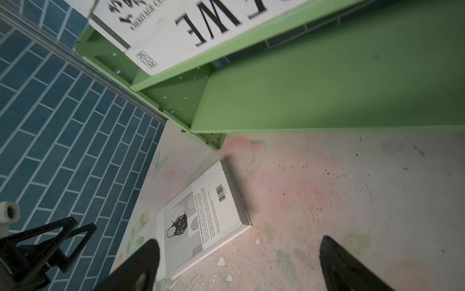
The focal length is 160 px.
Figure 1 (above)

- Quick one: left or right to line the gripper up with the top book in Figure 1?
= left
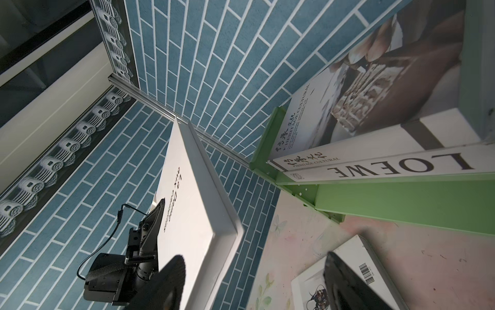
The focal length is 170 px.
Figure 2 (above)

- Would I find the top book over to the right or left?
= right
